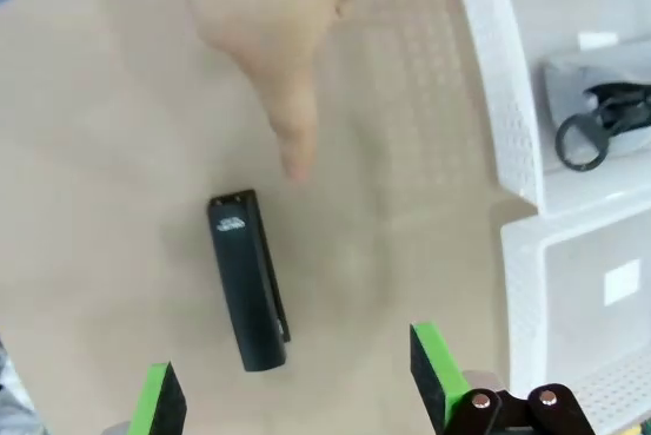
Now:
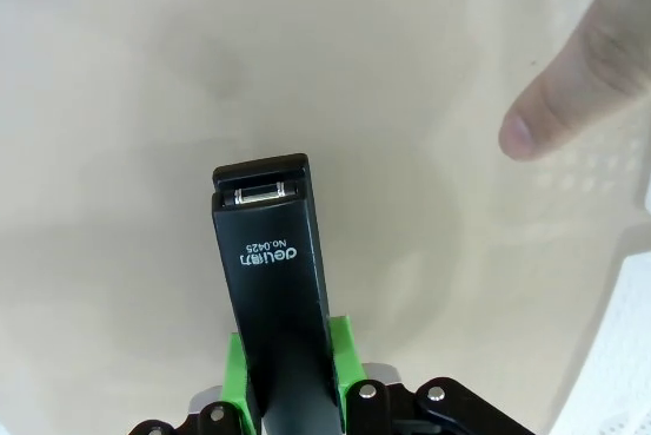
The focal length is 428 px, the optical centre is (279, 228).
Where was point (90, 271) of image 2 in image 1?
[128, 283]
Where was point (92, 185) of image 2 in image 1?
[129, 225]
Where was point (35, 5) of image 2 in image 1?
[90, 125]
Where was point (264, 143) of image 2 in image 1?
[221, 188]
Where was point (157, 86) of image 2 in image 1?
[161, 164]
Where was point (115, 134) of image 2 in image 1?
[141, 194]
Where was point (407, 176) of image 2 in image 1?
[306, 195]
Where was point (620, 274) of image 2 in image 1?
[503, 240]
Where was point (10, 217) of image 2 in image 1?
[77, 252]
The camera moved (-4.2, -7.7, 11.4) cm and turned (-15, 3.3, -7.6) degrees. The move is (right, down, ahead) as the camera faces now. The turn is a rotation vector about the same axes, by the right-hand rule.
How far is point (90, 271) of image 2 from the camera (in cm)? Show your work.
Match in image 1: (128, 283)
Lens distortion: too large to triangulate
Depth ~ 19.1 cm
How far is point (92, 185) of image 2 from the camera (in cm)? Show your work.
Match in image 1: (129, 225)
Lens distortion: too large to triangulate
Depth ~ 16.9 cm
